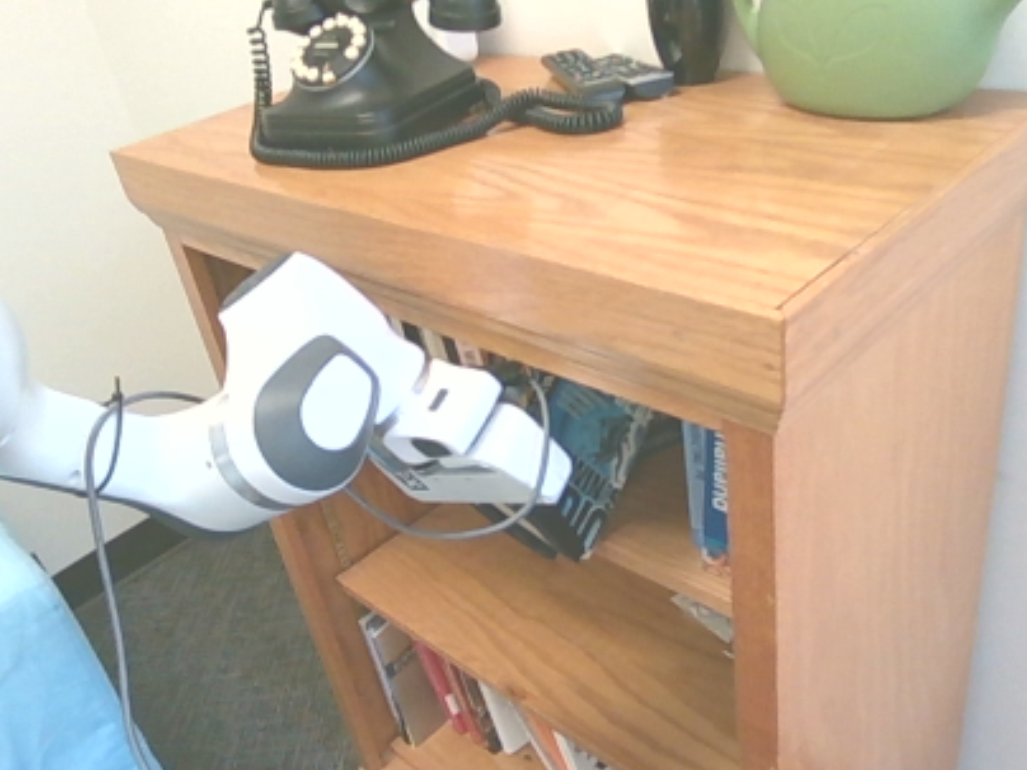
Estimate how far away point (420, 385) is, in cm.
73.0
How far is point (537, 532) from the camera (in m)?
0.820
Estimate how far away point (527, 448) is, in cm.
71.8
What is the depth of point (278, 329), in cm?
66.6
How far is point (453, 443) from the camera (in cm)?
69.7
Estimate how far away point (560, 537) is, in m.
0.829
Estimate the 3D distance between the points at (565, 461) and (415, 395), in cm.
11.9
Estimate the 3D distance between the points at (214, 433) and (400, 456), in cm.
14.0
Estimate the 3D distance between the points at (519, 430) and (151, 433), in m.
0.255
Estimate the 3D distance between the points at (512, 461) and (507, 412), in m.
0.036
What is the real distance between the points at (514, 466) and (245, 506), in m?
0.185
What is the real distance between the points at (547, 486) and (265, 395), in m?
0.211
